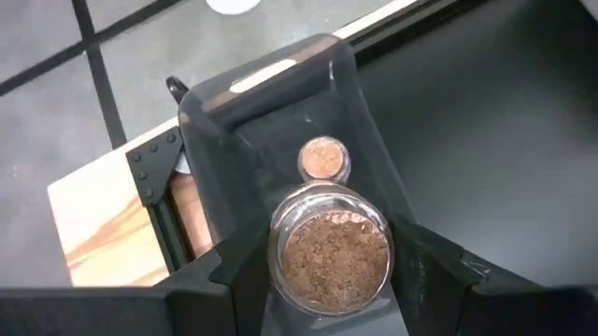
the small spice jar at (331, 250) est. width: 3 cm
